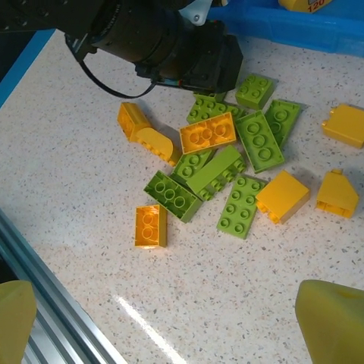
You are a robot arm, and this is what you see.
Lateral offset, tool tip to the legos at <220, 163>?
right 6.1 cm
